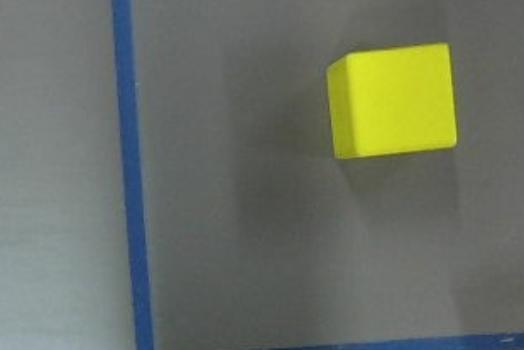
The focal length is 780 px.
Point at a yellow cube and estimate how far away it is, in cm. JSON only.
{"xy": [393, 97], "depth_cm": 37.7}
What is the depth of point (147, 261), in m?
0.428
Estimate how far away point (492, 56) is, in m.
0.425
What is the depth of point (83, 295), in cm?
42.8
